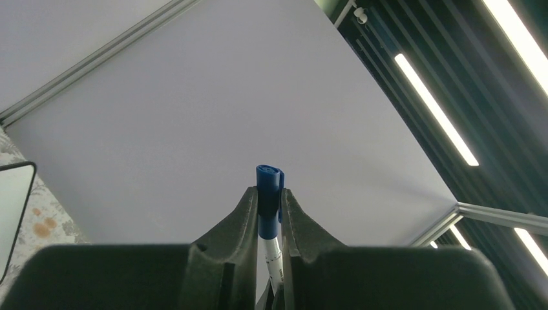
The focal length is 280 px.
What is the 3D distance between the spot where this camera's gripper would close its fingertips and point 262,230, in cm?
2.0

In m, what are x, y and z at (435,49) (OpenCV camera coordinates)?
(1.294, -0.880, 2.227)

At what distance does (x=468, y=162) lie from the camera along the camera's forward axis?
2639mm

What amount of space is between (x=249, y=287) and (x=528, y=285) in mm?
4379

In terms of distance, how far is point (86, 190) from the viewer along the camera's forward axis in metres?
0.800

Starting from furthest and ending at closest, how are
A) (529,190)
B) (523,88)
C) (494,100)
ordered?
(529,190) → (494,100) → (523,88)

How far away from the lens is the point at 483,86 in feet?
7.008

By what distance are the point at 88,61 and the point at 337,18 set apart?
2.427 m

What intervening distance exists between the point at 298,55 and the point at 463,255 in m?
0.898

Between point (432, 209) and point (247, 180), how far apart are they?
0.607 m

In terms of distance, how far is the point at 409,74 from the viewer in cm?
255.4

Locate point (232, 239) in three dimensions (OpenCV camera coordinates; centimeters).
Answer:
(-1.2, 2.3, 8.0)

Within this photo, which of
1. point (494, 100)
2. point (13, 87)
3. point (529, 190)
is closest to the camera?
point (13, 87)

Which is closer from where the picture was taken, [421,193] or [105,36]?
[105,36]

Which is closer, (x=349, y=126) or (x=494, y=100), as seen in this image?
(x=349, y=126)

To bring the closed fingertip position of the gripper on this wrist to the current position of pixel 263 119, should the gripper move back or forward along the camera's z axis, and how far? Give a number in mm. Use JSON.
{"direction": "forward", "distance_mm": 705}

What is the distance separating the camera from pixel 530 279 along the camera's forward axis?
303.0 centimetres

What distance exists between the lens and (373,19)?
257.7 cm

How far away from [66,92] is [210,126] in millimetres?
427

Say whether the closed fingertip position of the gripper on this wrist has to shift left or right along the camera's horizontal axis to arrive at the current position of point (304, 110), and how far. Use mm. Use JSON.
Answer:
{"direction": "right", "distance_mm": 91}

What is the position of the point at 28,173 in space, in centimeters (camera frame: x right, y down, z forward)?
(-37.0, 2.3, 41.1)

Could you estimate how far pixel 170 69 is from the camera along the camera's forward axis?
831 millimetres

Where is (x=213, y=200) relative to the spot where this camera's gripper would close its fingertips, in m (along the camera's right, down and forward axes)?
(-0.184, 0.109, 0.687)

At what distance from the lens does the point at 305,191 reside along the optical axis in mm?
863

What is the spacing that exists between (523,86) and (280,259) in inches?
100.23

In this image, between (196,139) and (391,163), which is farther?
(391,163)

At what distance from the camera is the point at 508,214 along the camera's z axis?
0.726m
